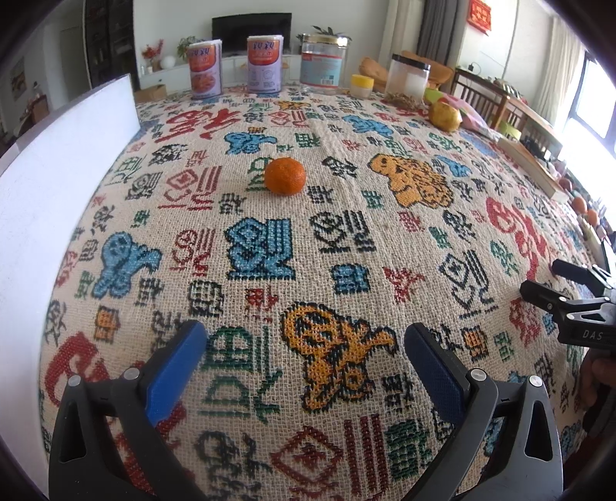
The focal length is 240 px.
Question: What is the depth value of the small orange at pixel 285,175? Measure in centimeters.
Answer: Around 16.3 centimeters.

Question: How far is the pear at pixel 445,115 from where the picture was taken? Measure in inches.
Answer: Around 12.6 inches.

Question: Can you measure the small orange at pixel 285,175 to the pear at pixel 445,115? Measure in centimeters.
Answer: Around 36.5 centimeters.

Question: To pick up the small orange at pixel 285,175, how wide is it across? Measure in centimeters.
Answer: Around 3.1 centimeters.

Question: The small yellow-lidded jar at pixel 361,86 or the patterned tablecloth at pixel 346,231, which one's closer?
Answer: The patterned tablecloth.

